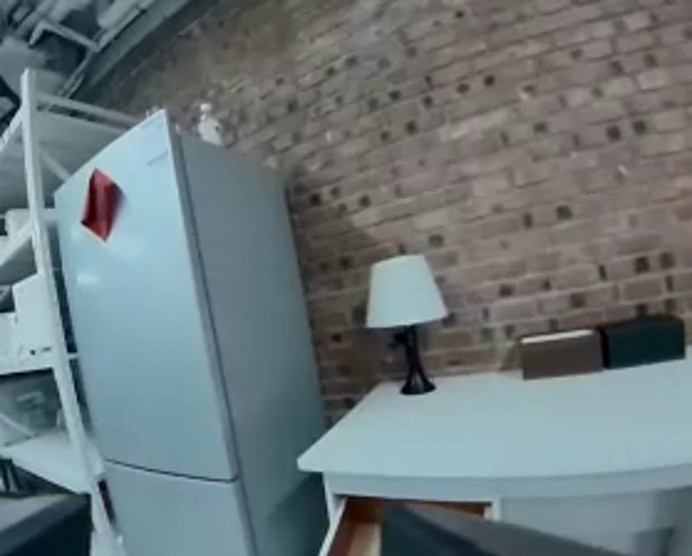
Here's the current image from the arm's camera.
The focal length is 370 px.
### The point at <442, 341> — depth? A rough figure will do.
115 centimetres

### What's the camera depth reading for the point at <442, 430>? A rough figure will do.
75 centimetres

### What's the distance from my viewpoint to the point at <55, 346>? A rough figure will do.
84 centimetres

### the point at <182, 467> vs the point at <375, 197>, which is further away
the point at <375, 197>

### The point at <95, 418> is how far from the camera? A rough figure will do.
85 centimetres

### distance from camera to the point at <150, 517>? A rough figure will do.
79 centimetres

